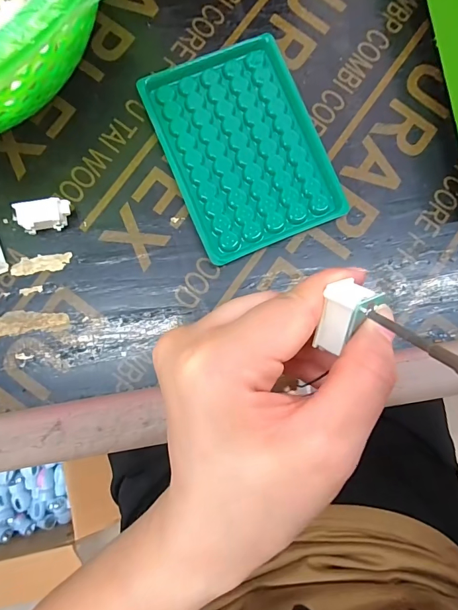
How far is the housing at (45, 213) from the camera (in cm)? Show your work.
Opposite edges: (13, 220), (71, 210)
Actual size ≈ 3.6 cm
Apparent size = √((71 − 13)² + (220 − 210)²) = 59 px
Focal length ≈ 370 px
Depth = focal length × actual size / apparent size = 370 × 3.6 / 59 = 22.6 cm
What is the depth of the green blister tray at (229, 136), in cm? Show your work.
Opposite edges: (205, 55), (282, 239)
Actual size ≈ 12.7 cm
Apparent size = √((282 − 205)² + (239 − 55)²) = 199 px
Depth = focal length × actual size / apparent size = 370 × 12.7 / 199 = 23.6 cm
